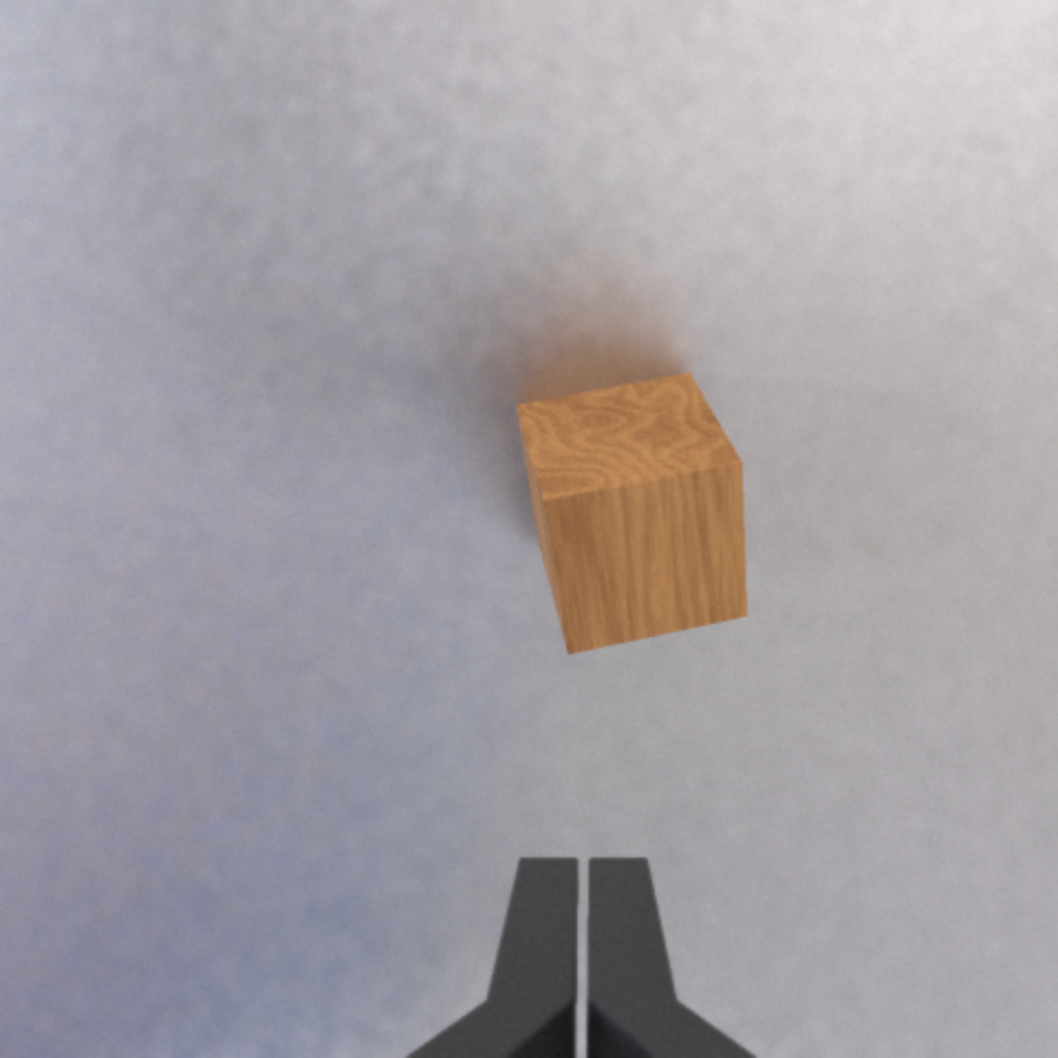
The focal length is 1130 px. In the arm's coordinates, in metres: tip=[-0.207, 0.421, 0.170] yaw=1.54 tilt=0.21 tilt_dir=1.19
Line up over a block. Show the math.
Block: pixel (635, 510)
Going straight down, the gripper lands at: (481, 462)
Error right in the picture ≈ 0.021 m
Error up in the picture ≈ 0.008 m (as if seen from straight overhead; perspective puts the point's pixel below the landing spot)
Picture right, in the arm's axes = (cos(yaw), sin(yaw)) = (cos(1.54), sin(1.54)) = (0.031, 1.000)
Picture up, in the arm's axes = (-sin(yaw), cos(yaw)) = (-1.000, 0.031)
Move = error right × picture right + error up × picture up = 0.021 × (0.031, 1.000) + 0.008 × (-1.000, 0.031) = (-0.007, 0.021) m
Target = tip + move = (-0.207, 0.421) + (-0.007, 0.021) = (-0.214, 0.442) m
Length of the move = √((-0.007)² + 0.021²) = 0.022 m
Lined up to begin with (within 0.02 m)? 0.022 ≥ 0.02, so no
